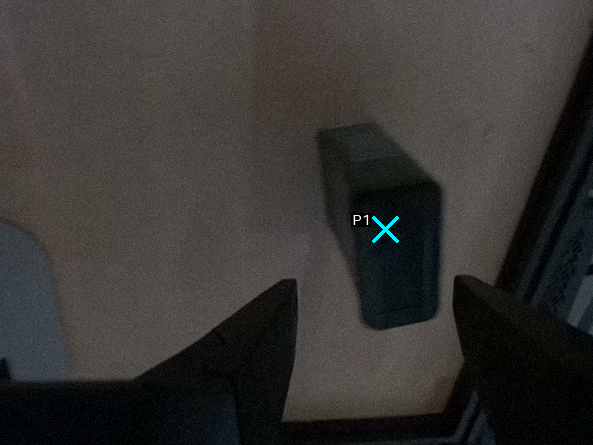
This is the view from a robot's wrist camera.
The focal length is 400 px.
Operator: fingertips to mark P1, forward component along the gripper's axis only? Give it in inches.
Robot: 0.9 inches or so.
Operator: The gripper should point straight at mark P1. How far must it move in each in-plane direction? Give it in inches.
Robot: Slide 0.3 inches right and 0.3 inches up.
